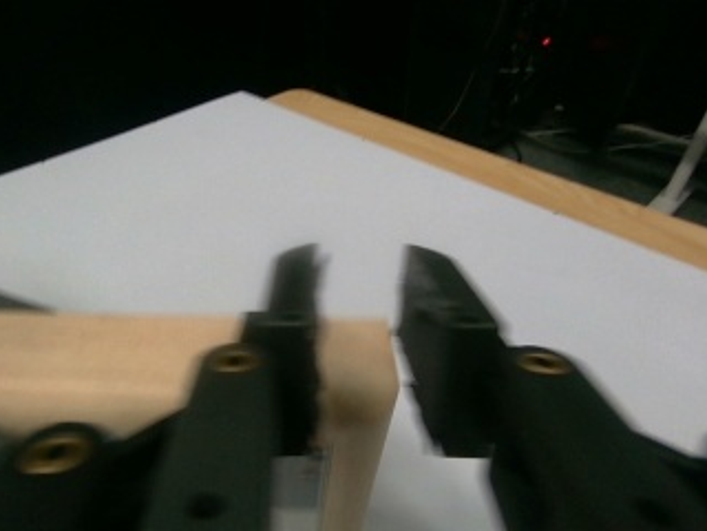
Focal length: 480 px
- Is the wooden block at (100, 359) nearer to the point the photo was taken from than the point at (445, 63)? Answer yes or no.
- Yes.
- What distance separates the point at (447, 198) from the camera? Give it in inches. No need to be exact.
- Maybe 16 in.
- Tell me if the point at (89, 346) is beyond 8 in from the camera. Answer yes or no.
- No.
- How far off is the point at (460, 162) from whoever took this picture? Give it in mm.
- Somewhere near 502 mm.
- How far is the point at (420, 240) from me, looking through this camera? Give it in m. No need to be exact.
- Estimated at 0.37 m.
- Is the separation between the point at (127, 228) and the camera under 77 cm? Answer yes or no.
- Yes.
